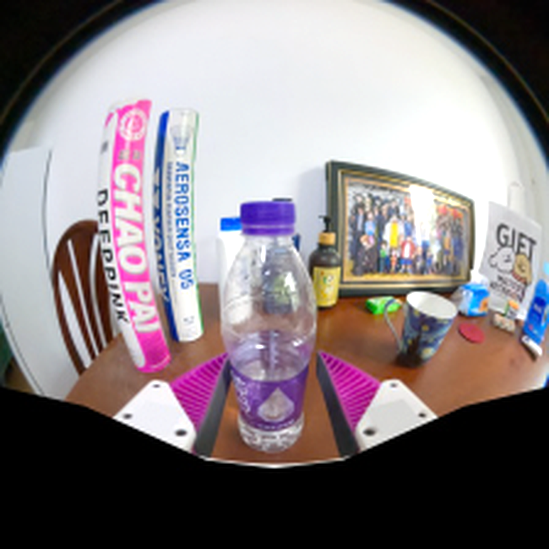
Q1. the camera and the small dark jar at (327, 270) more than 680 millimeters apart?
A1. Nope

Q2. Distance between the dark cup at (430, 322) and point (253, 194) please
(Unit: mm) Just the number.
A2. 493

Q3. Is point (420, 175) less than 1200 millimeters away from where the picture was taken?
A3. Yep

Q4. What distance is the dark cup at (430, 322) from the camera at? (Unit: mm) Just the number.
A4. 230

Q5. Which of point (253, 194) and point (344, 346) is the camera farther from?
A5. point (253, 194)

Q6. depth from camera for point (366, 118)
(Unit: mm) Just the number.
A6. 467

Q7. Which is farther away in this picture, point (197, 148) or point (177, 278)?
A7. point (197, 148)

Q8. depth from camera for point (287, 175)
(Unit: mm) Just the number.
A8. 525

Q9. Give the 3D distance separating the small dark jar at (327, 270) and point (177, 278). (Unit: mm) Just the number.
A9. 288

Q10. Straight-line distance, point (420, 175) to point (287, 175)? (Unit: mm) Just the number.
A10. 439

